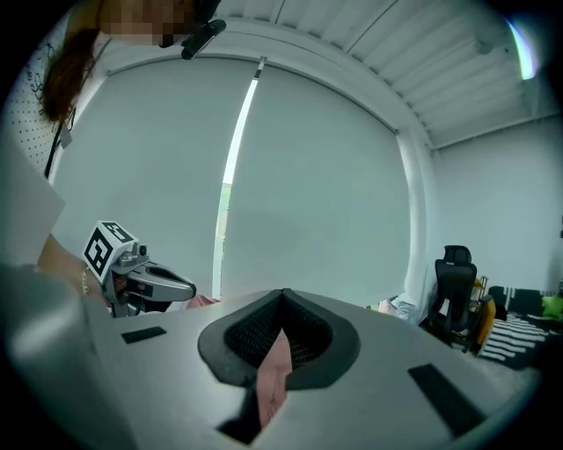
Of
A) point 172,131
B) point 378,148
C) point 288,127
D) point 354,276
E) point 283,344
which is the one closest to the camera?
point 283,344

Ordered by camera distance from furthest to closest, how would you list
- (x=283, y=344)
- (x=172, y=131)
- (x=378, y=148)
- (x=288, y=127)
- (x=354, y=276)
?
1. (x=378, y=148)
2. (x=354, y=276)
3. (x=288, y=127)
4. (x=172, y=131)
5. (x=283, y=344)

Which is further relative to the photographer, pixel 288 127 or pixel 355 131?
pixel 355 131

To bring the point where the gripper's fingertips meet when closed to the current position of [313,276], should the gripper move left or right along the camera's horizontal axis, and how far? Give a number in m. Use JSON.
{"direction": "right", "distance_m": 0.184}

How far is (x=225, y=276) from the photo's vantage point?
1.953 ft

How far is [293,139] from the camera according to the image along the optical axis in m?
0.738

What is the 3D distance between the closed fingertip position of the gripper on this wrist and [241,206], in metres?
0.579

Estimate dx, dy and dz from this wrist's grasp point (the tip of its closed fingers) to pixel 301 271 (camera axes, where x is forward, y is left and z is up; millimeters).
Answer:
(609, -107, -218)

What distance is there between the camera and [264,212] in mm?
667

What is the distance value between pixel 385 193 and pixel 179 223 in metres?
1.500

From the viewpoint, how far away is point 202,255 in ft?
1.852

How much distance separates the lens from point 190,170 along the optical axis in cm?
55.6

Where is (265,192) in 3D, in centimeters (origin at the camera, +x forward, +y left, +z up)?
(67.3, 9.4, 15.9)

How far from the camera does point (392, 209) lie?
1.023 metres

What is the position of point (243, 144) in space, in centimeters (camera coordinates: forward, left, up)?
(64.3, 21.7, 42.4)

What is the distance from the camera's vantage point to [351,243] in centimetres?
83.7

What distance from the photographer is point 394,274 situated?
3.315ft

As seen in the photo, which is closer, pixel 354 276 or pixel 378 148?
pixel 354 276

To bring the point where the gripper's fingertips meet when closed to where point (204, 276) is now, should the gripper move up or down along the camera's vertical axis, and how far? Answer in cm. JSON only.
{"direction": "down", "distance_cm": 20.6}

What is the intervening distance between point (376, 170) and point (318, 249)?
2.938 feet

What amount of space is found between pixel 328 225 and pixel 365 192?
1.478 ft

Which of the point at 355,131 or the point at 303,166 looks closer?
the point at 303,166

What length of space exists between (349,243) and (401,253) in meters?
0.792

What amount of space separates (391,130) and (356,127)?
786mm

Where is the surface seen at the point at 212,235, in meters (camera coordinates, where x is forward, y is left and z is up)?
(0.584, 0.335, -0.058)

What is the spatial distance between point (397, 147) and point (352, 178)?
1.109 metres

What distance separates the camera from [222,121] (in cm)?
60.5
